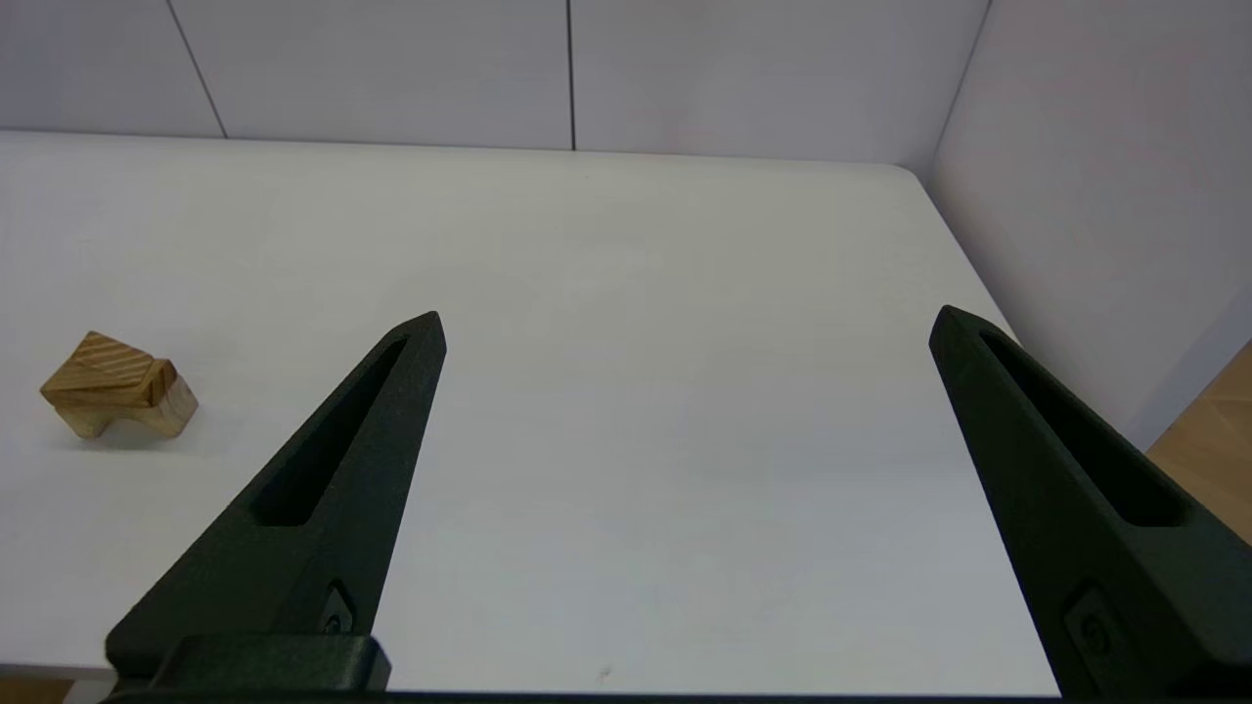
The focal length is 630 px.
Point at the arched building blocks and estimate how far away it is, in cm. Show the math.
Pixel: (147, 417)
Edges: (72, 354), (169, 437)
Size in the image = √((169 - 72)² + (437 - 354)²) = 128 px
Actual size ≈ 7.1 cm
Depth = focal length · actual size / size in the image = 630 · 7.1 / 128 = 34.9 cm
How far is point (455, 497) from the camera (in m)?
0.357
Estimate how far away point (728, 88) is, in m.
0.654
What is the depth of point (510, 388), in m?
0.423
